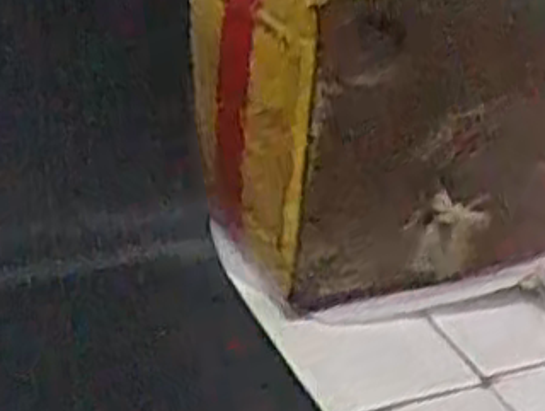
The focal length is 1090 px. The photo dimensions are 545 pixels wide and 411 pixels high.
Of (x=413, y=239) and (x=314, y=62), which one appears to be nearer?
(x=314, y=62)

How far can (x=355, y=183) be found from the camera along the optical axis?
2.373 ft

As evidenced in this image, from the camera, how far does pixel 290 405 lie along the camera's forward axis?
2.112ft

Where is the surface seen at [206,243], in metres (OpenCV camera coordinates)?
(-0.045, 0.026, 0.756)

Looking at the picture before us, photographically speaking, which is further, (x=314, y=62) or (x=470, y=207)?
(x=470, y=207)

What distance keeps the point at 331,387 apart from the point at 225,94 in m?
0.234

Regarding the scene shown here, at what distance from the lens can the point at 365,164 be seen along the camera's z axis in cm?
71.8

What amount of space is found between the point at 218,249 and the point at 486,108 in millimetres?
212

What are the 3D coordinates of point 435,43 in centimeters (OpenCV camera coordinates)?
(10.3, -10.2, 68.8)

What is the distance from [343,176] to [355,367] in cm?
12.7

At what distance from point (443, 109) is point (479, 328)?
0.162 m

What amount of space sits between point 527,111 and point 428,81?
0.085 metres

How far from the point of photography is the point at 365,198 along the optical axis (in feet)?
2.405

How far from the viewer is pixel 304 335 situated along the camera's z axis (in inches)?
28.78

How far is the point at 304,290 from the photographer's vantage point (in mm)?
756

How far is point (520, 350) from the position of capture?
0.743m

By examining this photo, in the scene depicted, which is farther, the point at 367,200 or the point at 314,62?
the point at 367,200

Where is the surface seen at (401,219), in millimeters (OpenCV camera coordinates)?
(89, 9, 750)

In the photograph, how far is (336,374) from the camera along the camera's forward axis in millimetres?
709

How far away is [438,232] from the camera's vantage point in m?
0.761

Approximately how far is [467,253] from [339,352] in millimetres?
125
